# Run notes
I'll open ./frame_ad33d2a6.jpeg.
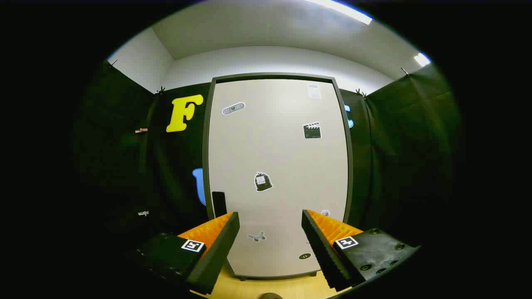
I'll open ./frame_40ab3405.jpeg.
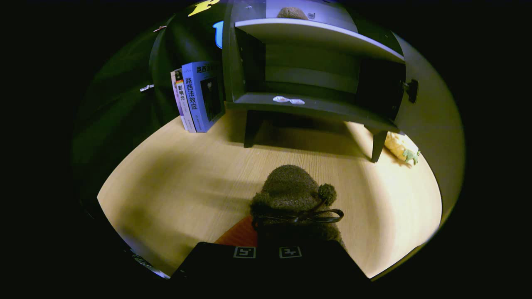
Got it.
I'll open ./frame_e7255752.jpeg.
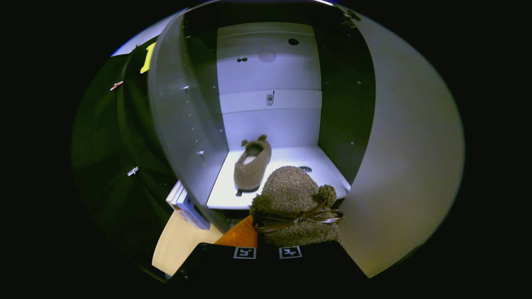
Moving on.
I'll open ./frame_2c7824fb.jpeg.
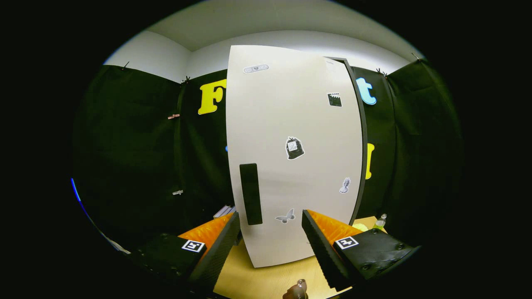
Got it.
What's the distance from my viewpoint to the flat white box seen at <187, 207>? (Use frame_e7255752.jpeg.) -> 13.9 inches
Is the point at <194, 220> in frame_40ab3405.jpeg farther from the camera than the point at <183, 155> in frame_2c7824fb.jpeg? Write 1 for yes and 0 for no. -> 0
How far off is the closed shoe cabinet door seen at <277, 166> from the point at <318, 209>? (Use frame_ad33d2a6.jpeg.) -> 5.8 inches
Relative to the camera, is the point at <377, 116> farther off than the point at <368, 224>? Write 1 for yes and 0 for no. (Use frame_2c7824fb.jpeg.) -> 1
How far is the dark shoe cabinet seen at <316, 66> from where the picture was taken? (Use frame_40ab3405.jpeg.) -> 13.3 inches
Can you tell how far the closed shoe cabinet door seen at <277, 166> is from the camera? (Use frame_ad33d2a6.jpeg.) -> 11.1 inches
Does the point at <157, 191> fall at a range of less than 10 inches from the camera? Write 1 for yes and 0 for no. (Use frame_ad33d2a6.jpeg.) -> 0
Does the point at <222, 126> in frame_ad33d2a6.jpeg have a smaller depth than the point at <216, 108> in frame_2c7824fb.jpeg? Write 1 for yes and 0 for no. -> 1
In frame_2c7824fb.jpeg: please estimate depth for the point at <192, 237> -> 3.0 inches
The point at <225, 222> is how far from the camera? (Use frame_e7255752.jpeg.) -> 13.4 inches
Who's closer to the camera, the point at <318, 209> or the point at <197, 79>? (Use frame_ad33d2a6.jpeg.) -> The point at <318, 209>
